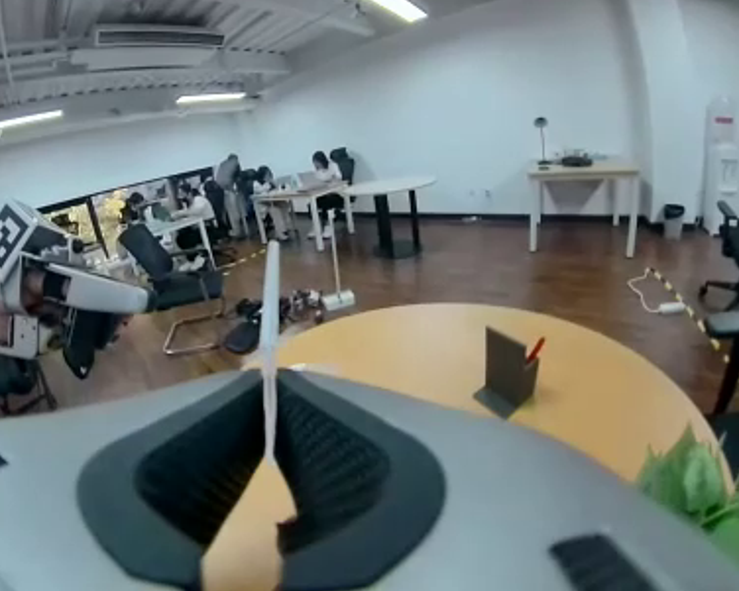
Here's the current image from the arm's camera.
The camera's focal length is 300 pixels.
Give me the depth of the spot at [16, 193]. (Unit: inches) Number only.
84.7

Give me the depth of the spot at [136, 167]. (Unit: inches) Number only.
143.1

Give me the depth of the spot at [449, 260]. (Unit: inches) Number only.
119.6

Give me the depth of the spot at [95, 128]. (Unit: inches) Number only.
110.5

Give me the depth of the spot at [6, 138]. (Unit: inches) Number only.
61.0

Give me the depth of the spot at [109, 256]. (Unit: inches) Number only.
149.6

